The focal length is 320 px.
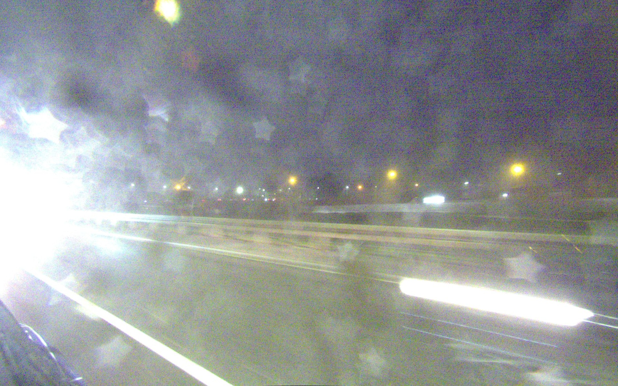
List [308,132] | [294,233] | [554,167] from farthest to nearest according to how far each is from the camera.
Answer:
[554,167], [294,233], [308,132]

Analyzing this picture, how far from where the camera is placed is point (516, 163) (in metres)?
11.3

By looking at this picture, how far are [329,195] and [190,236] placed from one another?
5958 mm

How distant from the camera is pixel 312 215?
45.4ft

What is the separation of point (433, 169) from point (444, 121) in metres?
1.90

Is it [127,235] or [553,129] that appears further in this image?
[127,235]

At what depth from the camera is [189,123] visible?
110 inches

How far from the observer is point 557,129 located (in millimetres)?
10768

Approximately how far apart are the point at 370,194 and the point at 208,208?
9201 millimetres

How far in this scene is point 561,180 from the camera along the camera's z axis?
1033 centimetres

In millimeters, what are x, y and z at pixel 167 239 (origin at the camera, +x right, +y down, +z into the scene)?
(-4467, 1502, 10525)

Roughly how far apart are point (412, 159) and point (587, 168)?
5.30 metres

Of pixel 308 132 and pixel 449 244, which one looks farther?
pixel 449 244

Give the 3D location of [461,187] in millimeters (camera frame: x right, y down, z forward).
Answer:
(5869, -152, 11965)

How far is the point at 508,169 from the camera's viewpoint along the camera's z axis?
11568 millimetres

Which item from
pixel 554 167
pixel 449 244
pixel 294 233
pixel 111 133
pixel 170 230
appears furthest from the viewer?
pixel 111 133

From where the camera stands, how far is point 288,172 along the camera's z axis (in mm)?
22063

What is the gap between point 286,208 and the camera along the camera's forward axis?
1378cm

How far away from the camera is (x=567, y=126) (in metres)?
10.7

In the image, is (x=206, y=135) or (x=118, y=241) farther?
(x=118, y=241)

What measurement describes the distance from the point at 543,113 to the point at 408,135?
4.55m

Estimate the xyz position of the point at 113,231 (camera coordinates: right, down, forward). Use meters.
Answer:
(-7.99, 1.62, 13.44)

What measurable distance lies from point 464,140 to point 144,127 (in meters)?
10.9
